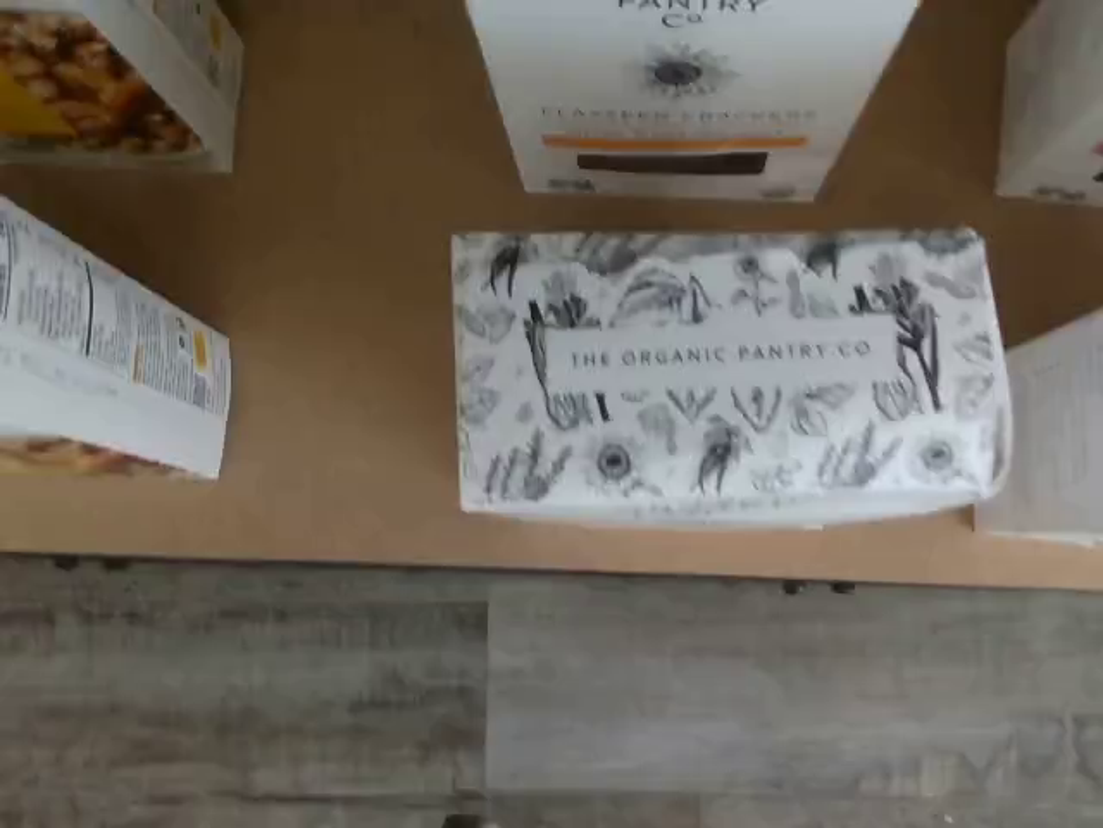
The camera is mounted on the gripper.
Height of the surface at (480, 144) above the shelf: 0 centimetres
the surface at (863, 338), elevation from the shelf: 19 centimetres
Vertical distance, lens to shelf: 41 centimetres
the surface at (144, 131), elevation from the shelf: 4 centimetres
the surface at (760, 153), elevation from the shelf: 5 centimetres
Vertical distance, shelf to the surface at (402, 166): 0 centimetres
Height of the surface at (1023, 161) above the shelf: 3 centimetres
